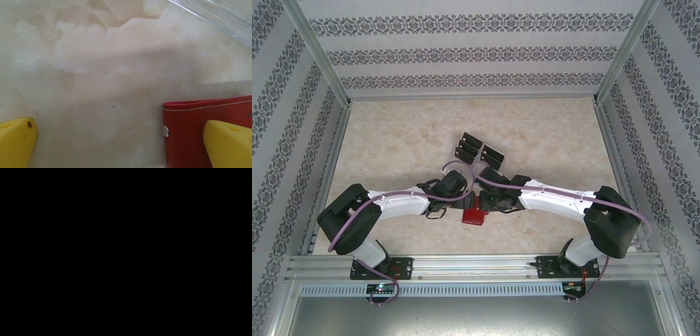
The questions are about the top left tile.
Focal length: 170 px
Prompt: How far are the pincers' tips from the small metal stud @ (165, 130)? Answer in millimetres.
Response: 29mm.

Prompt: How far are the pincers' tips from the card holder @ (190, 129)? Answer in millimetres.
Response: 41mm.

